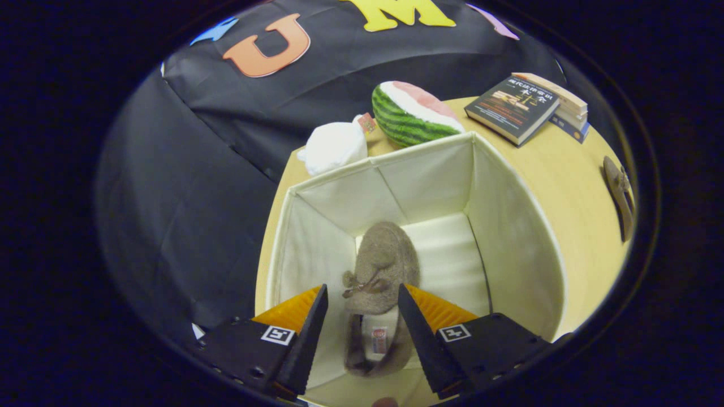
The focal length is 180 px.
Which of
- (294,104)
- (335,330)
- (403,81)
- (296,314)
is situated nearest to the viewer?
(296,314)

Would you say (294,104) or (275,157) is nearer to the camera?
(294,104)

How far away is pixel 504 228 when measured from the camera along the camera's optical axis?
124 millimetres

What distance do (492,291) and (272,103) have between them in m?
0.832

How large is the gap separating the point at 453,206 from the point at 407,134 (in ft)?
0.551

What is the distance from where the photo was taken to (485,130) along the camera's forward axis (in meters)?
0.337

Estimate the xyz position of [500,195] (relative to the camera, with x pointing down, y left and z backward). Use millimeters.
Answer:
(-10, -109, -119)

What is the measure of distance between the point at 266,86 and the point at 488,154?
2.374 ft

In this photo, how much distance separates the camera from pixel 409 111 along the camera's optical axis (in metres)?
0.269

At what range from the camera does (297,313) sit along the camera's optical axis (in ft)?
0.305

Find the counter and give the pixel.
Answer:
[565, 186]

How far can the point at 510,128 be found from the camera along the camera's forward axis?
0.262m

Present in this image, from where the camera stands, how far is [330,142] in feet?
1.089

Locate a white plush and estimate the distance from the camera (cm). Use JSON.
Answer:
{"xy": [334, 148], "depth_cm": 32.8}

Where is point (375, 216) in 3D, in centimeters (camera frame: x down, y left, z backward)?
(1.5, -1.2, -24.9)

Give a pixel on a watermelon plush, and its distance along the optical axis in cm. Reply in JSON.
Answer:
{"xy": [410, 116], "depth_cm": 27.2}

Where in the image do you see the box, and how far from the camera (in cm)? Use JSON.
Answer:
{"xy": [509, 237], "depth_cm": 11.5}

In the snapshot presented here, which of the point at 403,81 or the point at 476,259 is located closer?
the point at 476,259

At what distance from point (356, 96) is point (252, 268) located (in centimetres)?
92.1

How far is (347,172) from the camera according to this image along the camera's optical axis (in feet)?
0.585

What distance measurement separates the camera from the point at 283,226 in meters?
0.162
